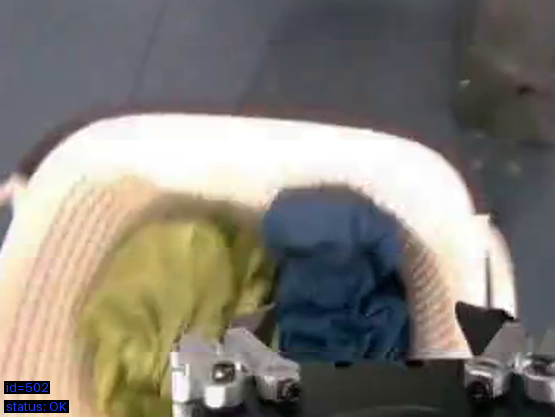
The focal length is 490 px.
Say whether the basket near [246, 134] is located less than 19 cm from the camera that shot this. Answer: No.
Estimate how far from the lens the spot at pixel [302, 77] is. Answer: About 72.4 cm.
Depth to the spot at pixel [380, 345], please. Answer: About 47.7 cm.
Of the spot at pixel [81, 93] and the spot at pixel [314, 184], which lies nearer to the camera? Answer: The spot at pixel [314, 184].
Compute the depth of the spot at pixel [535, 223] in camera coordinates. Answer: About 57.5 cm.
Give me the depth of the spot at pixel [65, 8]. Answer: About 87.2 cm.
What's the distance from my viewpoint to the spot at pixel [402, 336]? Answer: About 48.2 cm.
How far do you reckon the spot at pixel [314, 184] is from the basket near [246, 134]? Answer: About 9.0 cm.
